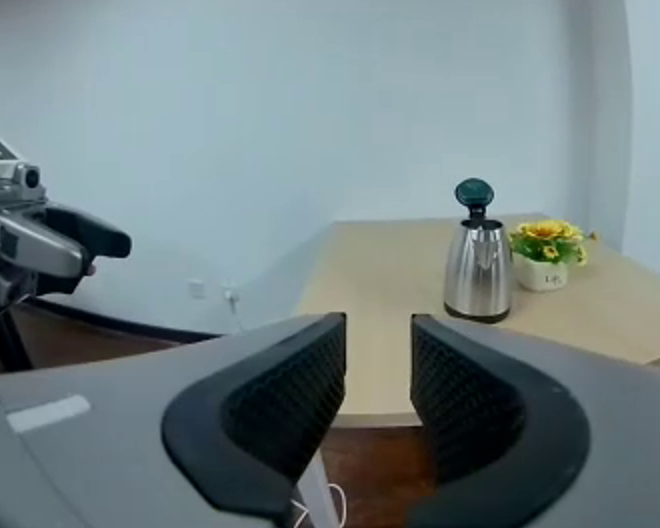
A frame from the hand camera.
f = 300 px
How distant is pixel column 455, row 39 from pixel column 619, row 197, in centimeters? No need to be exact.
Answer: Around 107 centimeters
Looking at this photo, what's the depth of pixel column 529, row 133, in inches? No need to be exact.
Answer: Around 44 inches
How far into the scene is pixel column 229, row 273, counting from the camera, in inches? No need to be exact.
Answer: Around 64 inches
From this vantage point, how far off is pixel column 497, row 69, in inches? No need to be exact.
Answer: Around 40 inches
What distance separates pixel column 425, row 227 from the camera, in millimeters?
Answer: Around 1234 millimeters
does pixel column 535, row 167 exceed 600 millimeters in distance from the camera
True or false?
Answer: True
